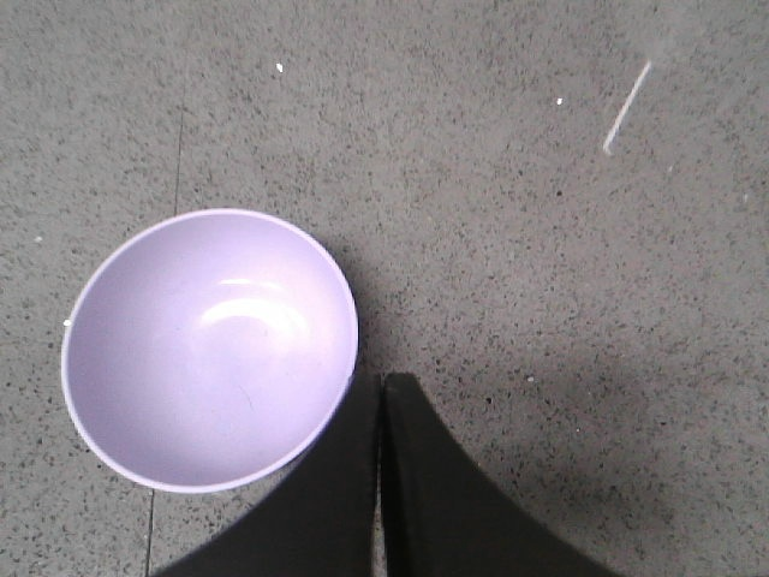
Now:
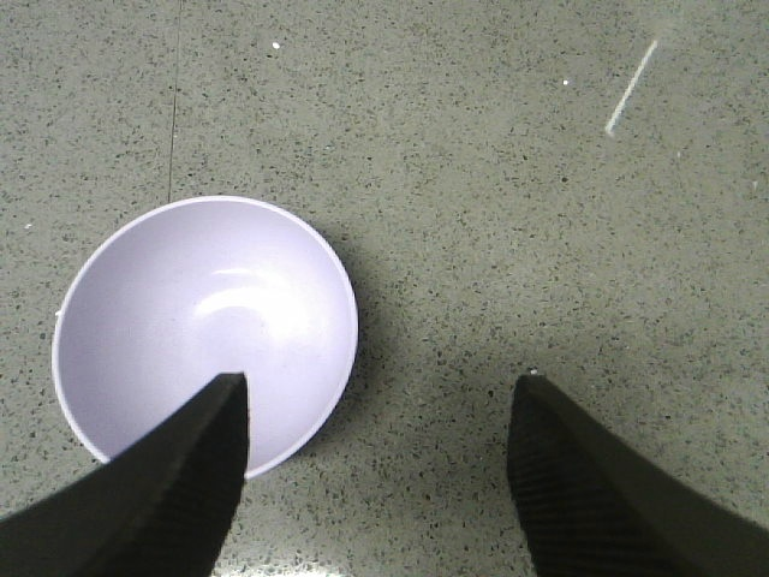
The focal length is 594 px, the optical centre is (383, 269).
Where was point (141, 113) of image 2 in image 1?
[149, 131]
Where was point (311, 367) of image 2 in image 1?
[313, 374]
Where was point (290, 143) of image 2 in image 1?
[293, 159]
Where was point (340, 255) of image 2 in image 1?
[341, 266]
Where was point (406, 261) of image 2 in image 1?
[406, 272]
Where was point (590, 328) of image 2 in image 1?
[586, 337]
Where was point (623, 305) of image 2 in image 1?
[617, 314]
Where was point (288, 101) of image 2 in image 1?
[291, 119]
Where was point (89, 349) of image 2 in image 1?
[97, 356]
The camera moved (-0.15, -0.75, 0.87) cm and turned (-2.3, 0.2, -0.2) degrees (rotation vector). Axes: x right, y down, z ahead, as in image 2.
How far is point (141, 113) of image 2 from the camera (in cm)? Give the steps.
In image 1: (149, 131)
Lens distortion: small
Without the rotation = (149, 131) rotated by (2.3, -0.2, 0.2) degrees = (145, 105)
Shift in y = 105 − 113 = -8 px, too small to triangulate
Depth ≈ 37.7 cm
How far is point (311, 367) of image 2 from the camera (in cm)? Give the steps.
In image 1: (313, 374)
Lens distortion: small
Without the rotation = (313, 374) rotated by (2.3, -0.2, 0.2) degrees = (311, 349)
Shift in y = 349 − 367 = -18 px
Pixels from centre = 349 − 269 = 80 px
Depth = (focal length × move down − pixels from centre × move ahead) / shift = (594 × (-0.75) − 80 × 0.87) / (-18) = (-445.5 − 69.6) / (-18) = -515.1 / (-18) = 28.6 cm
